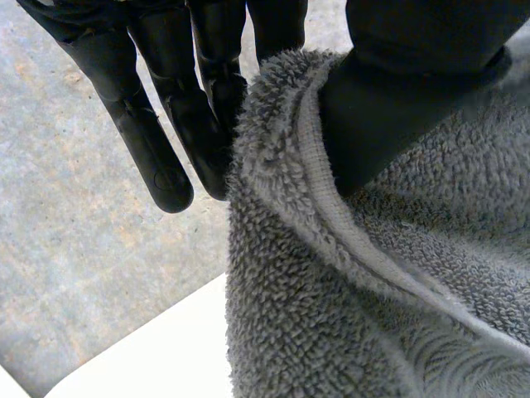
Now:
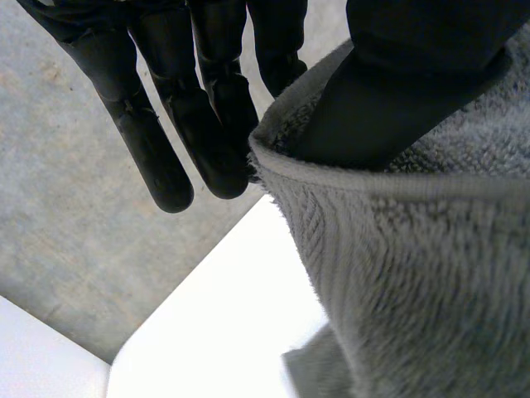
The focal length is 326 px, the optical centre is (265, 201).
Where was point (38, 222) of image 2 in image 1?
[9, 225]
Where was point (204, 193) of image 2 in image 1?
[196, 236]
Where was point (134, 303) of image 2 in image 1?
[86, 336]
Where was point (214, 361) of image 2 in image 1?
out of view
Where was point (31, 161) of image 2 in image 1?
[22, 159]
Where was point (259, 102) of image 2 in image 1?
hidden
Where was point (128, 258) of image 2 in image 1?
[95, 285]
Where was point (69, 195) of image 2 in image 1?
[53, 204]
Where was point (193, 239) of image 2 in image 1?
[170, 280]
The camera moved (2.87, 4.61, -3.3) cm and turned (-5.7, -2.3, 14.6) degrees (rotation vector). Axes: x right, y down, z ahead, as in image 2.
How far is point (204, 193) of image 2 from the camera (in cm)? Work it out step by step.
Match in image 1: (196, 236)
Lens distortion: small
With the camera's turn undone = (196, 236) rotated by (5.7, 2.3, -14.6) degrees = (217, 218)
Disparity in y = 218 - 193 = 25 px
Pixels from centre = 218 - 201 = 17 px
Depth = (focal length × move down - pixels from centre × move ahead) / disparity = (326 × 4.61 - 17 × (-3.3)) / 25 = (1502.86 - (-56.1)) / 25 = 1558.96 / 25 = 62.4 cm
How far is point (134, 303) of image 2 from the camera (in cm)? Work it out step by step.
Match in image 1: (86, 336)
Lens distortion: small
With the camera's turn undone = (86, 336) rotated by (5.7, 2.3, -14.6) degrees = (143, 334)
Disparity in y = 334 - 303 = 31 px
Pixels from centre = 334 - 201 = 133 px
Depth = (focal length × move down - pixels from centre × move ahead) / disparity = (326 × 4.61 - 133 × (-3.3)) / 31 = (1502.86 - (-438.9)) / 31 = 1941.76 / 31 = 62.6 cm
